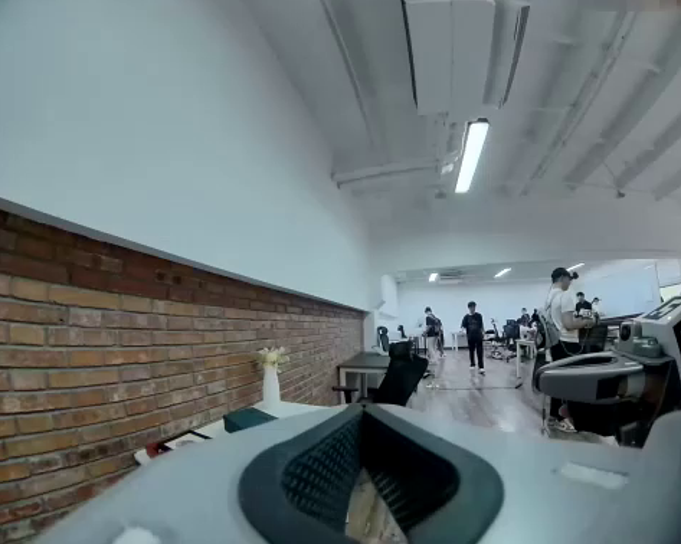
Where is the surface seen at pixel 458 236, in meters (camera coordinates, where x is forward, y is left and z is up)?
(3.304, -1.929, 0.622)

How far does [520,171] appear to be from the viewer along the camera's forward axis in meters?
2.642

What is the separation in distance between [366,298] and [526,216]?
3.110m

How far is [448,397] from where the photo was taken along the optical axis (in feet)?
9.142

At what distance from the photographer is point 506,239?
3.027m

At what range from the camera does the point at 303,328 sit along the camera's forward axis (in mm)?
1715

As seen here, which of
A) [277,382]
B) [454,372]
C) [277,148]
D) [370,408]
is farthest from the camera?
[454,372]

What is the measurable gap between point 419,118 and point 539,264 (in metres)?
3.157

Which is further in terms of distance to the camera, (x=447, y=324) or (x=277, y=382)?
(x=447, y=324)

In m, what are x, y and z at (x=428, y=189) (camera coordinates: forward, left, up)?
(2.952, -1.246, 1.225)

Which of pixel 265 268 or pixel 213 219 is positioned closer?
pixel 213 219

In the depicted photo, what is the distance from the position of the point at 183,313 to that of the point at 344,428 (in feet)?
3.143

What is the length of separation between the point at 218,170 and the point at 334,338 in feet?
6.401

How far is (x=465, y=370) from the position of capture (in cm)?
402.2

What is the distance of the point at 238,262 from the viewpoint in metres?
0.954

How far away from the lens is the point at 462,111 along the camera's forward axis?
143.9 cm

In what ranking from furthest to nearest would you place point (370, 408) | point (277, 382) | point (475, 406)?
point (475, 406) → point (277, 382) → point (370, 408)

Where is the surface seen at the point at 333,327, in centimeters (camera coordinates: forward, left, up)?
(232.4, 8.3, -60.5)

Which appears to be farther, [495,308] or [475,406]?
[495,308]

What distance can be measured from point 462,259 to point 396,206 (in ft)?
4.599

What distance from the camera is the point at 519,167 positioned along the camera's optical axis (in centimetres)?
256.3

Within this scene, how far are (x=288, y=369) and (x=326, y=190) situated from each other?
1656 millimetres

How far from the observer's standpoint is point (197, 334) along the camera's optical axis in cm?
83.1
